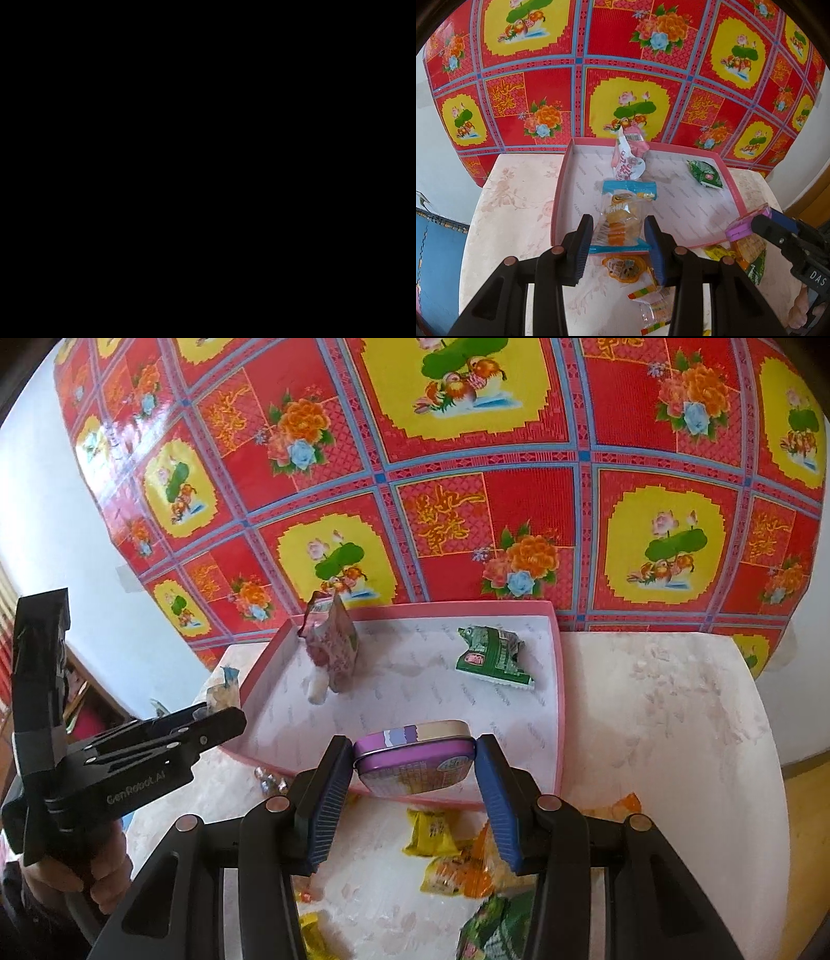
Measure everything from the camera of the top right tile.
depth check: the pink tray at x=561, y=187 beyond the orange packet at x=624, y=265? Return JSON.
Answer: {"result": true}
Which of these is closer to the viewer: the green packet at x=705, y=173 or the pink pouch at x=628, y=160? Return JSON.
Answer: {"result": "pink pouch"}
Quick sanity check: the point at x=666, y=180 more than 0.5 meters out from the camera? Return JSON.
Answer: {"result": false}
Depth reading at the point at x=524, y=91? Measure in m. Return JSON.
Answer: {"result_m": 0.174}
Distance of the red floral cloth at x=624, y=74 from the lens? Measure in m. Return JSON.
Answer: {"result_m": 0.183}
